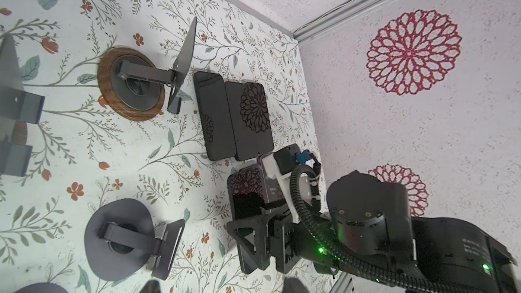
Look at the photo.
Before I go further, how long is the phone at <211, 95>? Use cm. The object referred to as the phone at <211, 95> is roughly 14.6 centimetres long.
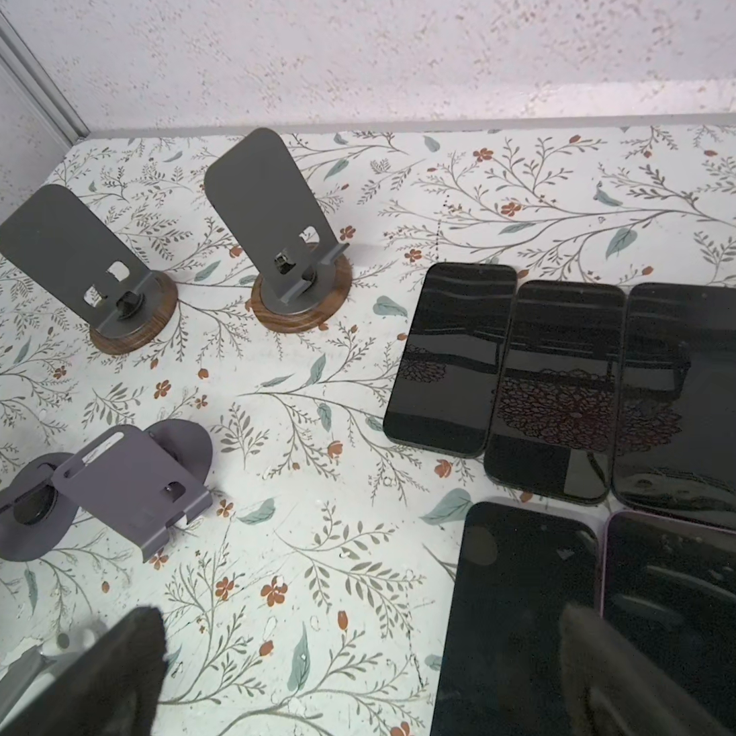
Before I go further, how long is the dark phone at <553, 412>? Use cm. The object referred to as the dark phone at <553, 412> is roughly 14.7 centimetres long.
